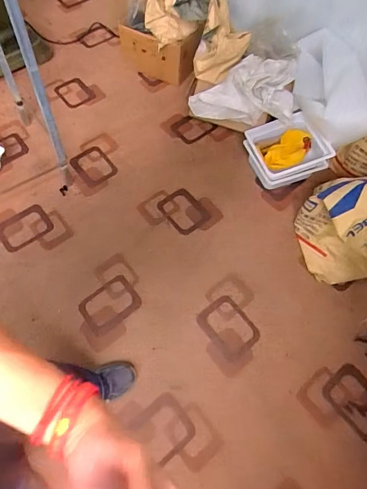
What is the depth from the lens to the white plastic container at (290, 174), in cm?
140.6
